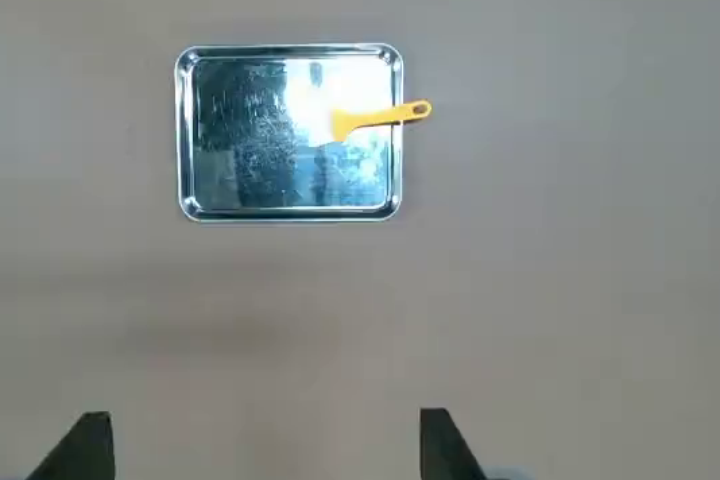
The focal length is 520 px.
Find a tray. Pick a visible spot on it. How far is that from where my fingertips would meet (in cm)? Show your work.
Where the fingertips would meet: pixel (271, 412), depth ≈ 15.6 cm
Tray: pixel (270, 153), depth ≈ 63.5 cm
Forward = object depth − fingertip depth = 63.5 − 15.6 = 47.9 cm
Right of the fingertips ≈ -2.7 cm
Down from the fingertips ≈ -14.8 cm
Total distance = √(forward² + right² + down²) = √(47.9² + (-2.7)² + (-14.8)²) = 50.2 cm
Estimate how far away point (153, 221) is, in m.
0.651
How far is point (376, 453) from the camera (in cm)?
68.0
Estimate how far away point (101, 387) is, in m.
0.682
